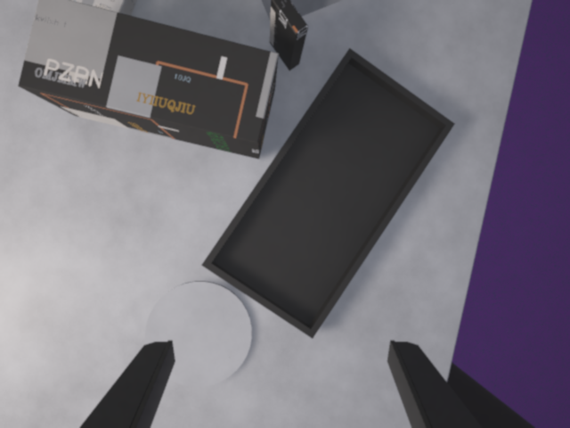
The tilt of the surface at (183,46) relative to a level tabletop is 0 degrees.
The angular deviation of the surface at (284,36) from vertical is 0 degrees.
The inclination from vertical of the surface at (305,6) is 0 degrees.
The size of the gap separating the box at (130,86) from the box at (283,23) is 0.9 inches.
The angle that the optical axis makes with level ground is 86 degrees.
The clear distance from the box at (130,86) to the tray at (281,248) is 0.5 inches.
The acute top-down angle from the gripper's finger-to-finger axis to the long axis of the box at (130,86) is 13 degrees.
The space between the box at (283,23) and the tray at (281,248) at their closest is 1.2 inches.
